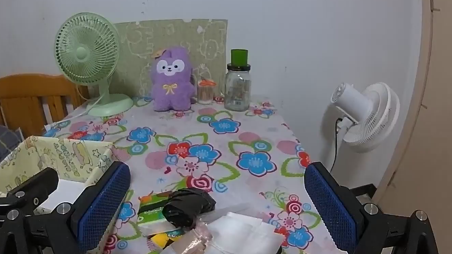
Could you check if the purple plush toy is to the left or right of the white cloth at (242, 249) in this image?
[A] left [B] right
[A]
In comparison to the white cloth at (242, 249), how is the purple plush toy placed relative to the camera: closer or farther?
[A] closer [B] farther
[B]
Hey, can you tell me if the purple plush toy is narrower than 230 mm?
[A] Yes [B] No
[A]
